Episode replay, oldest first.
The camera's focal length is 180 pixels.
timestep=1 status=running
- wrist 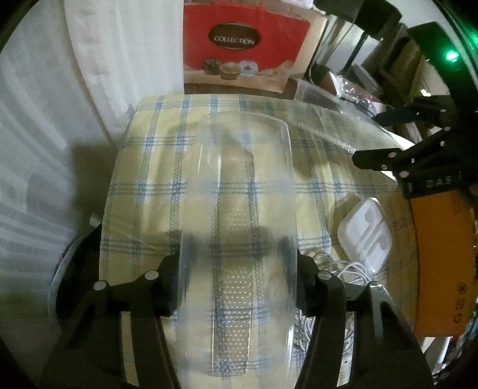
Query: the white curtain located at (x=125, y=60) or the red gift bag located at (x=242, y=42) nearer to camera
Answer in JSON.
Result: {"result": "white curtain"}
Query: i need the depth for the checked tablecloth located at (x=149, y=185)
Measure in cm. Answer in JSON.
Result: {"result_cm": 13.2}
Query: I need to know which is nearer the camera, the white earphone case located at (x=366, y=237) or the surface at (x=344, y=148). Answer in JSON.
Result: {"result": "white earphone case located at (x=366, y=237)"}
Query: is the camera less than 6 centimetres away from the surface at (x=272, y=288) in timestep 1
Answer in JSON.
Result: {"result": false}
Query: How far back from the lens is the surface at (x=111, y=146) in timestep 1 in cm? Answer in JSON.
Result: {"result_cm": 23.3}
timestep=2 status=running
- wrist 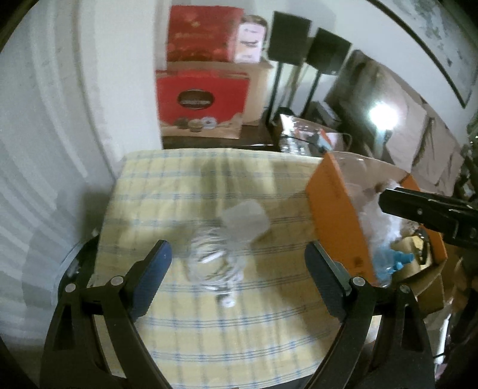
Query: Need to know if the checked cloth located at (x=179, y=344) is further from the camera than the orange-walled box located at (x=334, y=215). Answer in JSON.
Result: {"result": false}
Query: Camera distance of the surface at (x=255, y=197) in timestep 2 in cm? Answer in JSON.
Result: {"result_cm": 30.1}
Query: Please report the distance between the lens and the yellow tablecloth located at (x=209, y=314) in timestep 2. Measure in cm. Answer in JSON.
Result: {"result_cm": 18.8}
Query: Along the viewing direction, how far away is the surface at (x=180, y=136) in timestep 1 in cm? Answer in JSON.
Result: {"result_cm": 15.2}
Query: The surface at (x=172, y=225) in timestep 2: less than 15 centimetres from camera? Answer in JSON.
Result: {"result": false}
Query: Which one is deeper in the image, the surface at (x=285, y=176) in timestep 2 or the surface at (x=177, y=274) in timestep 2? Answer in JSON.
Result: {"result": "surface at (x=285, y=176) in timestep 2"}
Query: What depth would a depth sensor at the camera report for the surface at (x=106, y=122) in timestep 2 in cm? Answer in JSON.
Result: {"result_cm": 23.6}
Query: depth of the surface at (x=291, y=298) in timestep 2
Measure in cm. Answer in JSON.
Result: {"result_cm": 21.1}
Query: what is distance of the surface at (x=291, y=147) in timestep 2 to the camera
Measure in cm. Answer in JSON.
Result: {"result_cm": 59.9}
